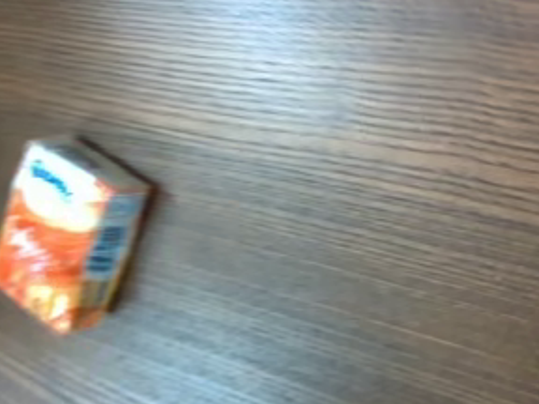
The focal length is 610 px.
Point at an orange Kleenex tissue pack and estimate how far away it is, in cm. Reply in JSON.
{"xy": [75, 206], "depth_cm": 24.0}
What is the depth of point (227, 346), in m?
0.25
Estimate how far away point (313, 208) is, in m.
0.22
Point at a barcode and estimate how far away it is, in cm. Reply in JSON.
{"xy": [103, 255], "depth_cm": 25.3}
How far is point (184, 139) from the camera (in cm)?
24.6
